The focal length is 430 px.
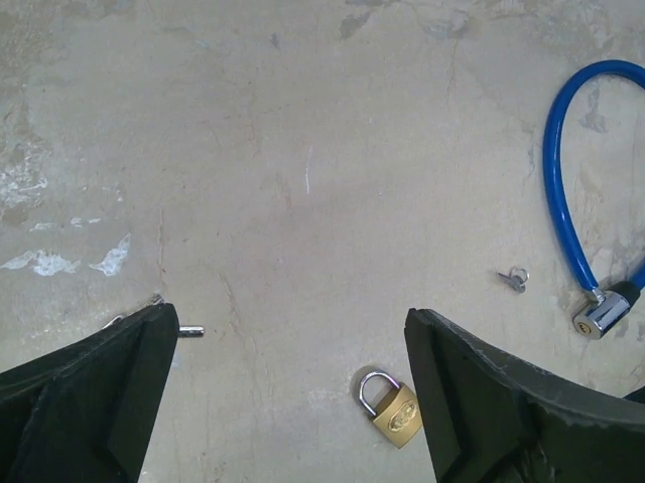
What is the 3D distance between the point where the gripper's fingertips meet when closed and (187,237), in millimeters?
163

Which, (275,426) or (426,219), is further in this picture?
(426,219)

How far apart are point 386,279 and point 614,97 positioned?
295 mm

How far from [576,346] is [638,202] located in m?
0.154

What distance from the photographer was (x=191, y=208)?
11.43 inches

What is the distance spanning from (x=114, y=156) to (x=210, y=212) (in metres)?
0.071

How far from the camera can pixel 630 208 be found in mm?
410

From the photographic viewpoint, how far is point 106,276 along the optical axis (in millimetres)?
271

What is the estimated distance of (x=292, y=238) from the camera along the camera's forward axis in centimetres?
31.0

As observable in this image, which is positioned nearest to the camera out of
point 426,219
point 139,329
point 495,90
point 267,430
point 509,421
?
point 509,421

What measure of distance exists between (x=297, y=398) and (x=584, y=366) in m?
0.259

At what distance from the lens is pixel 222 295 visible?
0.292m

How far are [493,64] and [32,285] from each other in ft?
1.272

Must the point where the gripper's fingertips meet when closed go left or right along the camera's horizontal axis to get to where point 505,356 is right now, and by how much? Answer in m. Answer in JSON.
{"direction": "right", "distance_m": 0.053}

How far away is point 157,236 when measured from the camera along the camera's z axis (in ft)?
0.927

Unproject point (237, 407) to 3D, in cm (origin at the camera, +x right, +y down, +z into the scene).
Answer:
(-5.8, 11.2, 29.0)

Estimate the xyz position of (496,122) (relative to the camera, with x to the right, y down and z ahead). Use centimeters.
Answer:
(14.7, -10.1, 37.1)

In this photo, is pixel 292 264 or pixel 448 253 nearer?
pixel 292 264

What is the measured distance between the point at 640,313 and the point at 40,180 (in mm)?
503

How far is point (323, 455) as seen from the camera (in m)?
0.306

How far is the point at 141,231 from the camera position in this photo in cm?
28.0

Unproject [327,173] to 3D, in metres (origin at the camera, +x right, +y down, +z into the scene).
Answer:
(0.003, -0.050, 0.321)

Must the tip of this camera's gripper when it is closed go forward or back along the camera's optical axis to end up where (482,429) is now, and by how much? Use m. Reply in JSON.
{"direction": "back", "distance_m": 0.062}

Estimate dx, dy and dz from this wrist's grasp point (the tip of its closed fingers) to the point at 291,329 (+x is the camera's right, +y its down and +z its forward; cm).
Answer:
(-1.1, 3.7, 15.7)

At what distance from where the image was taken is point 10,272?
0.255 metres

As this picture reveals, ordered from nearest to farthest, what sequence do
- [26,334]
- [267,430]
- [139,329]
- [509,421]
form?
[509,421] → [139,329] → [26,334] → [267,430]

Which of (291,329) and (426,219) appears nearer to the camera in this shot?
(291,329)
